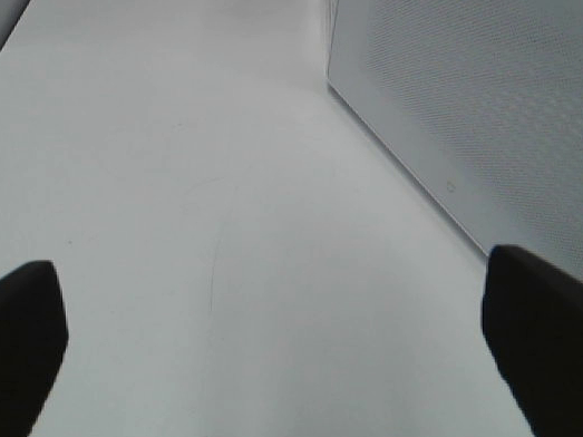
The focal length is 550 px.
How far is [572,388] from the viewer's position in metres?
0.097

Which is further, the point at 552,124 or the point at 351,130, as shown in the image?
the point at 351,130

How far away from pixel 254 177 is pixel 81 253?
151 millimetres

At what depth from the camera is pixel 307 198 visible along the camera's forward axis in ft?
1.511

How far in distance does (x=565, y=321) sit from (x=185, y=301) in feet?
1.076

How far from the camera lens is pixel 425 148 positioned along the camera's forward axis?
442 mm

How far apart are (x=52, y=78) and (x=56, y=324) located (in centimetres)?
48.7

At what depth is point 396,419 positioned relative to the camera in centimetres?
35.9

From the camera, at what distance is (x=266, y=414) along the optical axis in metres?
0.356

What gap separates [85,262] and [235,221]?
0.386ft

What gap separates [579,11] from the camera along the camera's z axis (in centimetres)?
27.7

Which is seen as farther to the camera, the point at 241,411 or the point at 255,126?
the point at 255,126

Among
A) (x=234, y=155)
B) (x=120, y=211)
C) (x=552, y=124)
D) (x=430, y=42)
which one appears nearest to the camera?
(x=552, y=124)

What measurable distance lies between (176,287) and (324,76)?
275mm

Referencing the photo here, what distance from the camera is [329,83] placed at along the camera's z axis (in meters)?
0.539

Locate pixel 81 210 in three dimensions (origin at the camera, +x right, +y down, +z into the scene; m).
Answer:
(-0.169, -0.007, 0.442)

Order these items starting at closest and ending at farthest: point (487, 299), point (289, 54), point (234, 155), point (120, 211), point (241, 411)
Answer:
1. point (487, 299)
2. point (241, 411)
3. point (120, 211)
4. point (234, 155)
5. point (289, 54)

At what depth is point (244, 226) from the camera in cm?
44.0

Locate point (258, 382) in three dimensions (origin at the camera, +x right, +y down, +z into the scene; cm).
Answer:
(-2.2, 10.6, 36.7)

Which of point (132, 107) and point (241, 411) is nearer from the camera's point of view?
point (241, 411)

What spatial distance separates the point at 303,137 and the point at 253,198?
8.6cm

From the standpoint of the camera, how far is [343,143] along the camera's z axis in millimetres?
502

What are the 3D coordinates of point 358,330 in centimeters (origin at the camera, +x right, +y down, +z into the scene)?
(4.7, 7.8, 39.3)
